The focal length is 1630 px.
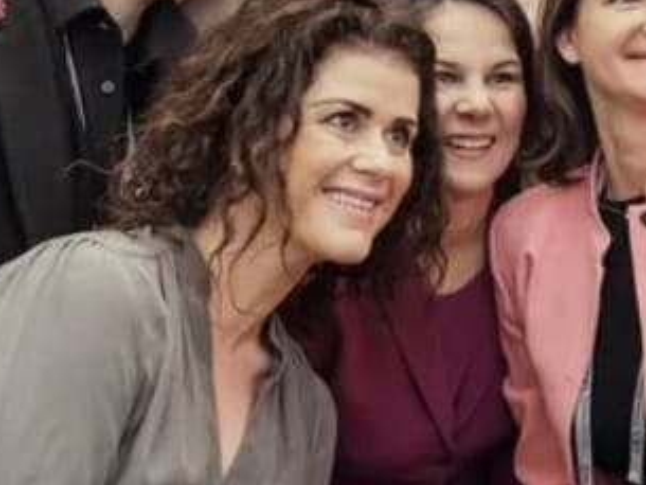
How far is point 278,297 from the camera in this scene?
7.14ft

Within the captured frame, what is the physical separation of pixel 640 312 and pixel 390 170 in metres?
0.41

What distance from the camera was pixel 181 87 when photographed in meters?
2.20

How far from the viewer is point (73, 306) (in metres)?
1.96

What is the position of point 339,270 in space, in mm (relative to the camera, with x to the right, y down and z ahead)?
(25, 39, 2365)

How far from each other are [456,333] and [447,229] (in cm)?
16

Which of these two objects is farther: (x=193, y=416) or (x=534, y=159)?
(x=534, y=159)

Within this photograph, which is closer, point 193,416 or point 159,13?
point 193,416

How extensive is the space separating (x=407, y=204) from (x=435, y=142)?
95 mm

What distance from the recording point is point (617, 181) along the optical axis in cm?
239

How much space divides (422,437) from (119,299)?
628 millimetres

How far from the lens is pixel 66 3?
237 centimetres

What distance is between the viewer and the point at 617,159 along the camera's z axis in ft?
7.83

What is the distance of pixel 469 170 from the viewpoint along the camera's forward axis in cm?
246

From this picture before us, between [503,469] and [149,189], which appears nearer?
[149,189]

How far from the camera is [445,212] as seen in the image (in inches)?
93.7

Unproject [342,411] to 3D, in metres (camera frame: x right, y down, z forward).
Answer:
(0.03, 0.25, 2.42)

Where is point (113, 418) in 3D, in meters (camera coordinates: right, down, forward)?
(-0.25, 0.21, 1.95)

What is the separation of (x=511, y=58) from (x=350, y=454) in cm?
65

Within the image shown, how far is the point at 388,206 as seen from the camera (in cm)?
217

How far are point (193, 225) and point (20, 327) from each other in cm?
30
